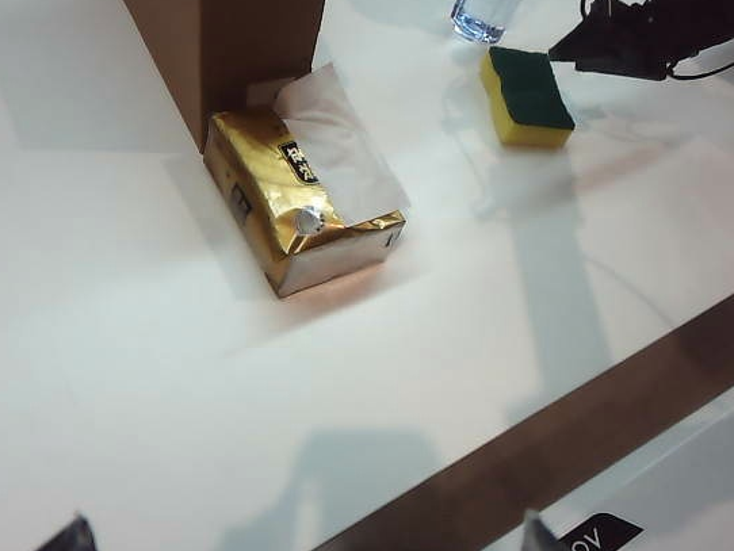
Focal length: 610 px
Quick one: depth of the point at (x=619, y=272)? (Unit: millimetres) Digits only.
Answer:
568
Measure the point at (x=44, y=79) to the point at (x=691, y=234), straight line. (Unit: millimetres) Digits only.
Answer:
609
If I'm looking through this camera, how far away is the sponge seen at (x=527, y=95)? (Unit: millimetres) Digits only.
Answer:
616
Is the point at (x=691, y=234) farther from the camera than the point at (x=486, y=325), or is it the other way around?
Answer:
point at (x=691, y=234)
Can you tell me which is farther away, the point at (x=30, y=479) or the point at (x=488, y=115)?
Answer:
point at (x=488, y=115)
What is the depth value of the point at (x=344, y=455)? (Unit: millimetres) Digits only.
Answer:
416
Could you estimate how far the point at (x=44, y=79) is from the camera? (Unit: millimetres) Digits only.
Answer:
506
